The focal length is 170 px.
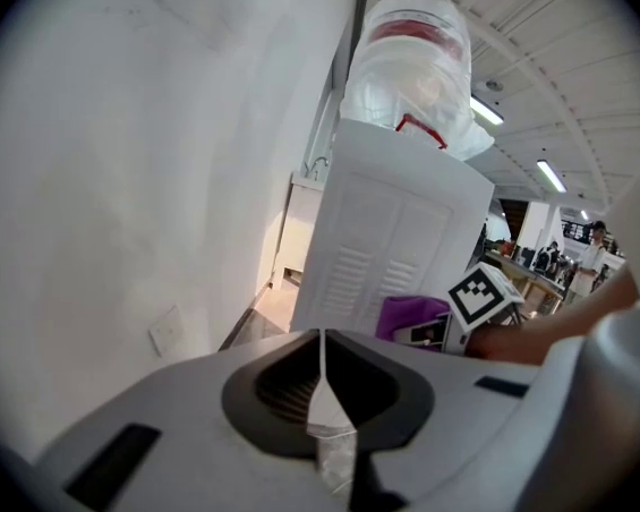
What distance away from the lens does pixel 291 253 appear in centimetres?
111.1

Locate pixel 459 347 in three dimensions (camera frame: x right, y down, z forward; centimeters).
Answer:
(16.4, 11.1, 15.5)

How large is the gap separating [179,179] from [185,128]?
0.088 metres

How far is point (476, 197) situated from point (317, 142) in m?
2.762

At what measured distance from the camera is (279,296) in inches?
44.61

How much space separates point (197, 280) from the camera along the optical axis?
0.368 metres

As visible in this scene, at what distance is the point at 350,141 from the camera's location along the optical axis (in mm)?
189

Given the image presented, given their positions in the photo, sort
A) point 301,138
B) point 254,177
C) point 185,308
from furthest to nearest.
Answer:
point 301,138
point 254,177
point 185,308

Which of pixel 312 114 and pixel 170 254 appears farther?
pixel 312 114

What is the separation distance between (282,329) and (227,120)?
35.65 inches

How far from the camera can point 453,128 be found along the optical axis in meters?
0.204

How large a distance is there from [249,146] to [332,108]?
2754 mm

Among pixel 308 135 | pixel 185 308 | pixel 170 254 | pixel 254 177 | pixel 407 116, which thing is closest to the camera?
pixel 407 116

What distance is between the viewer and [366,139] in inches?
7.35

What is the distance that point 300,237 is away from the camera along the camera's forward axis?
42.18 inches

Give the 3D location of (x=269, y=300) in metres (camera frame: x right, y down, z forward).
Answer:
(-0.327, 0.289, 1.060)

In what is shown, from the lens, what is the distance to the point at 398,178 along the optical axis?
0.657ft

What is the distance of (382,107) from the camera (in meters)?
0.214

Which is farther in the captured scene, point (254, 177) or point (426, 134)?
point (254, 177)

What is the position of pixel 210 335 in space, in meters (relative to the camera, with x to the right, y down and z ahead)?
(-0.360, 0.265, 0.482)

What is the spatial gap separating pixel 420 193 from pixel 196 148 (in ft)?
1.259

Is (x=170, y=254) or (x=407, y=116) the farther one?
(x=170, y=254)

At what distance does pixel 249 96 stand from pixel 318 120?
2406 millimetres
